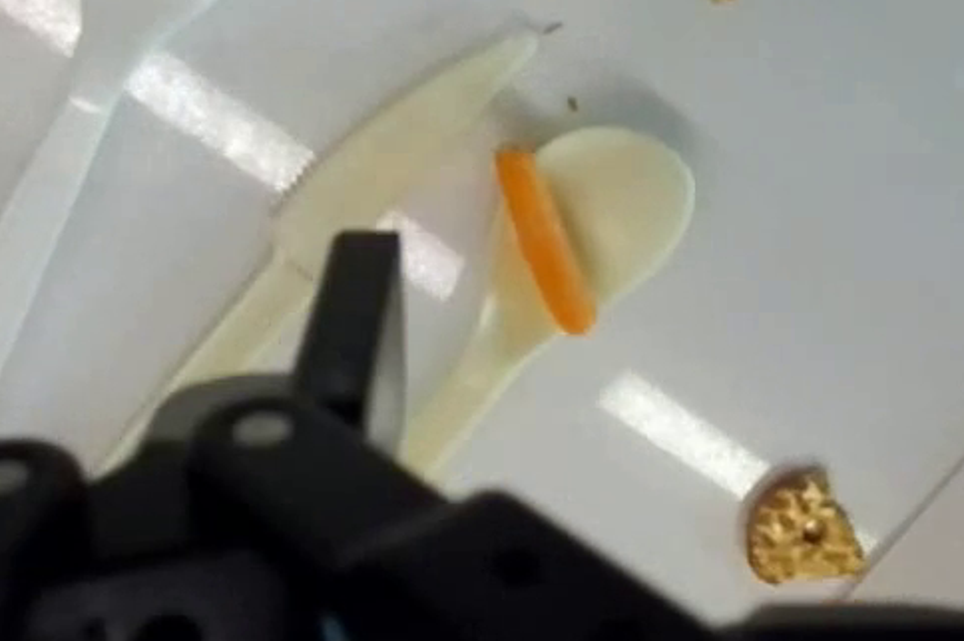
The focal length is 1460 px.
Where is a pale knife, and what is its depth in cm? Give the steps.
Position in the image: (367, 170)
Edges: (117, 442), (484, 46)
Apparent span = sqrt((484 - 117)**2 + (442 - 46)**2) = 540 px
True span ~ 11.1 cm
Depth = focal length * true span / apparent span = 1460 * 11.1 / 540 = 30.0 cm
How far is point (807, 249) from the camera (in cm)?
31.4
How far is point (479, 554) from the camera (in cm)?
9.2
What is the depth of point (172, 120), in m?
0.269
